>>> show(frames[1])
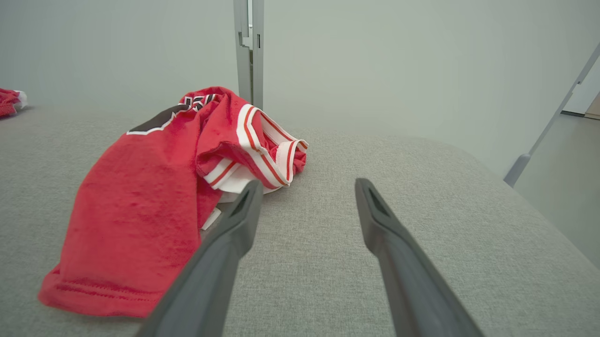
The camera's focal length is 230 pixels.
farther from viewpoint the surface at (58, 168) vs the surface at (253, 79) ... surface at (253, 79)
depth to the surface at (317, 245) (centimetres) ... 22.6
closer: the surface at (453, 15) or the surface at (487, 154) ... surface at (453, 15)
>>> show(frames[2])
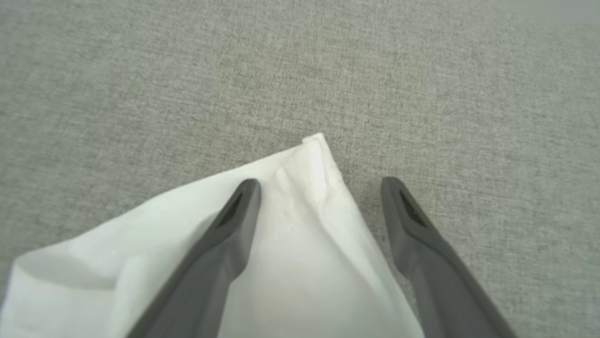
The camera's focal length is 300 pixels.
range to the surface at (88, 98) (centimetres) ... 11.4
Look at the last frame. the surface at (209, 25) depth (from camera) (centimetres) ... 12.9
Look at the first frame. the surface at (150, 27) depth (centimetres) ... 64.9
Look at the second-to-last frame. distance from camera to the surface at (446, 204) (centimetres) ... 29.7
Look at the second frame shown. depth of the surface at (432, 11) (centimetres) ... 15.0
